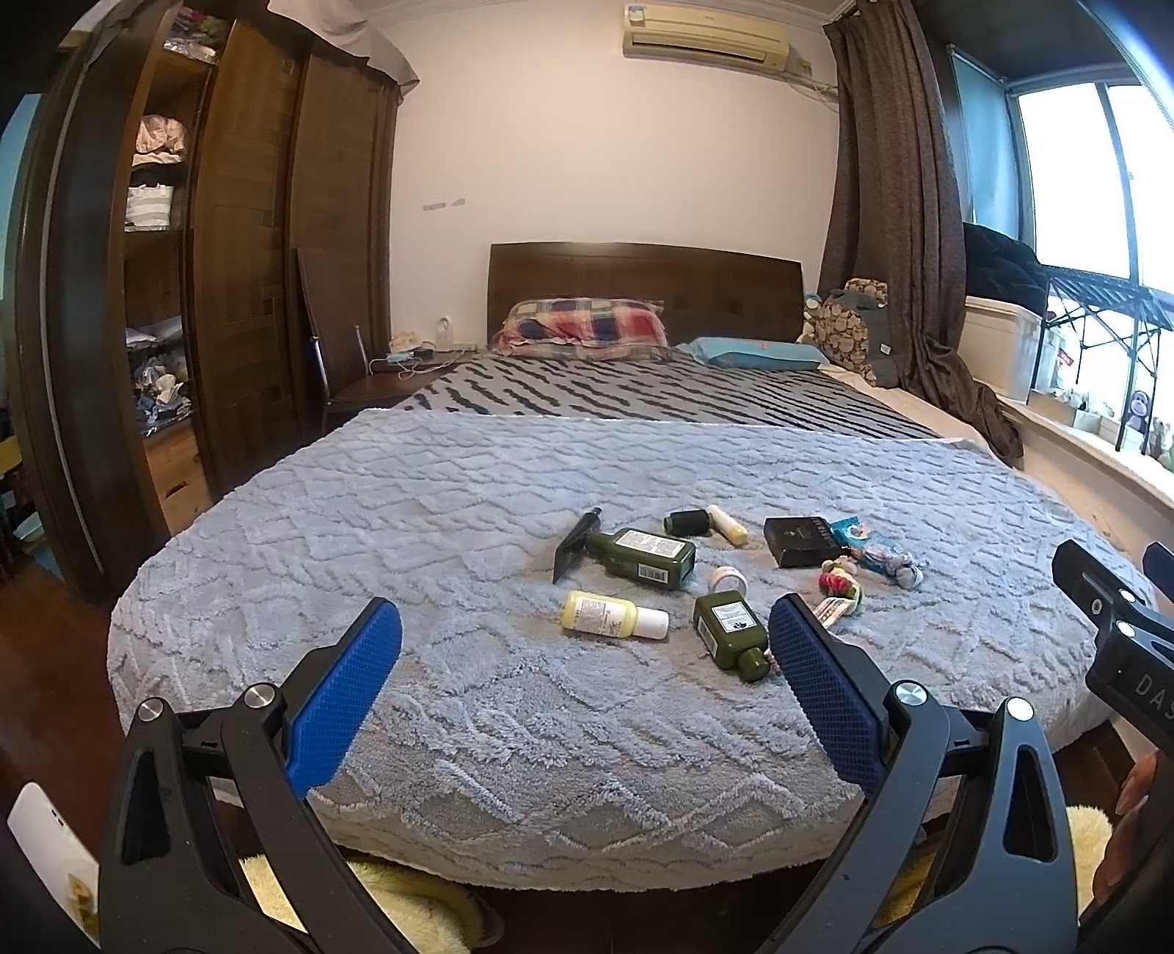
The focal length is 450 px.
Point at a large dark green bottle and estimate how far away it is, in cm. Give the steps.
Location: (646, 556)
Opposite edges: (632, 581), (644, 532)
Size in pixels = sqrt((644 - 632)^2 + (581 - 532)^2) = 50 px
Physical size: about 4.6 cm
Depth = focal length * physical size / size in pixels = 450 * 4.6 / 50 = 41.4 cm
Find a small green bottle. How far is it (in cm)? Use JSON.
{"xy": [731, 635], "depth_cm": 29.2}
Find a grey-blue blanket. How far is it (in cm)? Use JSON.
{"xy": [478, 705], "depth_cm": 25.7}
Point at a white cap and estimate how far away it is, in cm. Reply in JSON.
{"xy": [652, 625], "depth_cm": 32.2}
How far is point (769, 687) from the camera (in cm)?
27.1
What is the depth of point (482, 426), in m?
0.79
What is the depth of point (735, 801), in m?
0.21
